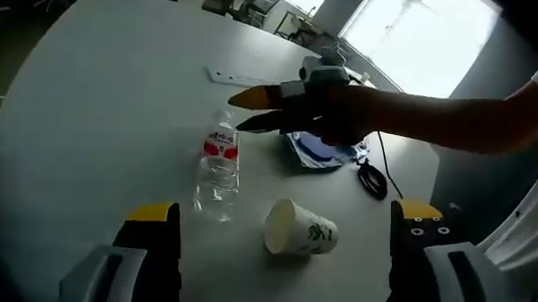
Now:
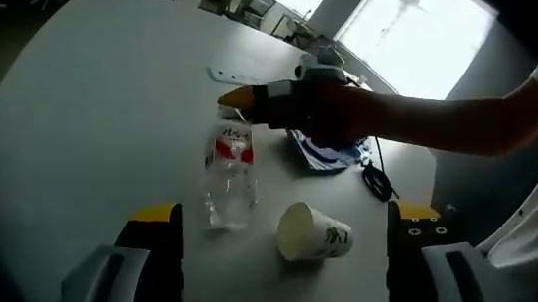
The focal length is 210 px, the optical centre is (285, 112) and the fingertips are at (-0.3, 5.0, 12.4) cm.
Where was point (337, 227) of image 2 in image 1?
[321, 225]
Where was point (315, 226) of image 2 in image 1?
[297, 223]
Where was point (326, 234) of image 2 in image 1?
[309, 231]
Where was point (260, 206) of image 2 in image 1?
[248, 202]
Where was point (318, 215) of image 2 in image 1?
[302, 212]
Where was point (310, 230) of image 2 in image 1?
[293, 227]
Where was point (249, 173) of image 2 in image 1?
[236, 171]
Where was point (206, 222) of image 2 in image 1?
[193, 215]
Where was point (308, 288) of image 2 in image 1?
[293, 282]
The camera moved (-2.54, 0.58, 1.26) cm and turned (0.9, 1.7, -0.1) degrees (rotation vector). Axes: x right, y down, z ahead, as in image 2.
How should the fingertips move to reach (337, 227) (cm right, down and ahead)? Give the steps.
In image 1: (321, 225)
Lens distortion: too large to triangulate
Depth ≈ 22.4 cm
Right of the camera ≈ 6.4 cm
Down from the camera ≈ 14.1 cm
Offset = (right, down, depth) - fingertips = (6.4, 14.1, 22.4) - (-0.3, 5.0, 12.4) = (6.7, 9.1, 10.0) cm
If I closed now, would that point be between the fingertips? no
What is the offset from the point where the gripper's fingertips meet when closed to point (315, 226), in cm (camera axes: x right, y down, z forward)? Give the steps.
In image 1: (297, 223)
Lens distortion: too large to triangulate
Depth ≈ 20.2 cm
Right of the camera ≈ 3.3 cm
Down from the camera ≈ 12.4 cm
Offset = (right, down, depth) - fingertips = (3.3, 12.4, 20.2) - (-0.3, 5.0, 12.4) = (3.6, 7.4, 7.8) cm
If I closed now, would that point be between the fingertips? no
